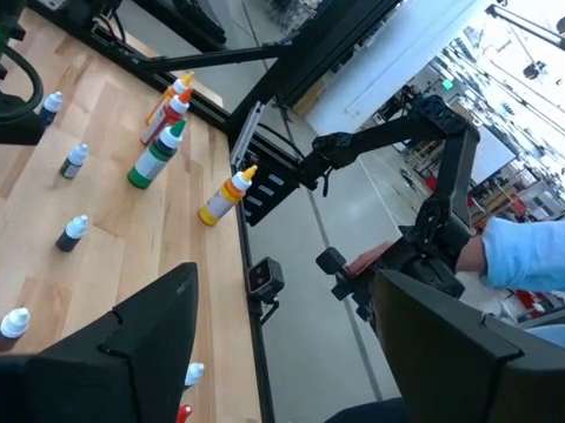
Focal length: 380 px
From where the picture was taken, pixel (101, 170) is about 47 centimetres away.
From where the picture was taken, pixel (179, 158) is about 61 centimetres away.
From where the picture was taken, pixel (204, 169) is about 64 centimetres away.
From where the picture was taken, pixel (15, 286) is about 31 centimetres away.
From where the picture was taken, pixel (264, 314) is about 53 centimetres away.
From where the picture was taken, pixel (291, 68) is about 74 centimetres away.
